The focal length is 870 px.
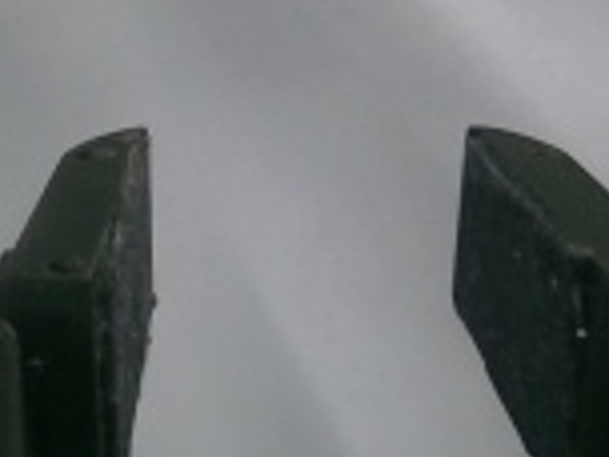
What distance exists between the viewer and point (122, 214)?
0.089m

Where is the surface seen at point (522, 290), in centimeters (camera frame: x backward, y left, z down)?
(-8.9, -2.1, 0.6)

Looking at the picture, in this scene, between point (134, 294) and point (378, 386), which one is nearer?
point (134, 294)

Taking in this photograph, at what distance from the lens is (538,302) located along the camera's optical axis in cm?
8.5

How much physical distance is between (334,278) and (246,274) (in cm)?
2.0

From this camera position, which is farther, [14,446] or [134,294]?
[134,294]

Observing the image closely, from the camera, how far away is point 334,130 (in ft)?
0.709

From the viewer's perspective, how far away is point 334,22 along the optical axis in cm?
23.2

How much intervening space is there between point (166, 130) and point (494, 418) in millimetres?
106

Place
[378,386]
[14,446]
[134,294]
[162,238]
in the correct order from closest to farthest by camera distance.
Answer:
[14,446] < [134,294] < [378,386] < [162,238]

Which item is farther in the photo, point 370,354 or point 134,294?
point 370,354

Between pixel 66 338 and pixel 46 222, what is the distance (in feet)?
0.049

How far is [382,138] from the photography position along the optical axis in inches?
8.39

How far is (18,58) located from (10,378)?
0.634ft

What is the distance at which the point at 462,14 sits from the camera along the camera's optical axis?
0.229 meters

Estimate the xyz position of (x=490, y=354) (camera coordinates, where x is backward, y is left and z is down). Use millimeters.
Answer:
(-101, -21, 14)

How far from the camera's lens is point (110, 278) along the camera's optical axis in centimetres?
8.1

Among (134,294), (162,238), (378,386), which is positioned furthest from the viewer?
(162,238)

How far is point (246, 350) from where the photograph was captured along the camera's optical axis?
191mm

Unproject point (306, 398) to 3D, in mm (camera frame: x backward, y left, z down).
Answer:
(-185, 0, 35)

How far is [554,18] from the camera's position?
22.5cm

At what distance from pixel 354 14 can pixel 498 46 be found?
0.128 ft
